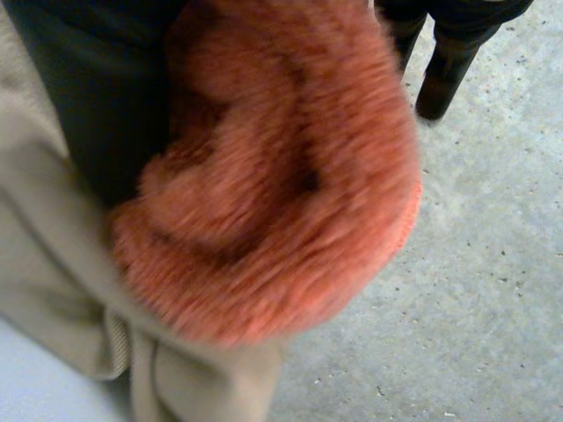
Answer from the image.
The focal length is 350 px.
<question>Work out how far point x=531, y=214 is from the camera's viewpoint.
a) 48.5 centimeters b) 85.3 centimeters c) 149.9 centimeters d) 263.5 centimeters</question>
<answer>a</answer>
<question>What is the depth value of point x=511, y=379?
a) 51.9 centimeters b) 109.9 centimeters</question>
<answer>a</answer>
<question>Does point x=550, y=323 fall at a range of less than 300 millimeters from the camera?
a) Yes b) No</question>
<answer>b</answer>
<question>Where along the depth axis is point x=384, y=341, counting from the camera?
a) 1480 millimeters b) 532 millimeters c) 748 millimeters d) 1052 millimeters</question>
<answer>b</answer>
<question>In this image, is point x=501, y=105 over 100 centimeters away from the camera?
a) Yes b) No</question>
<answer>b</answer>
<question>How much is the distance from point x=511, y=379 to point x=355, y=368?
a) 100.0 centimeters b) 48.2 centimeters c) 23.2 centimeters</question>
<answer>c</answer>
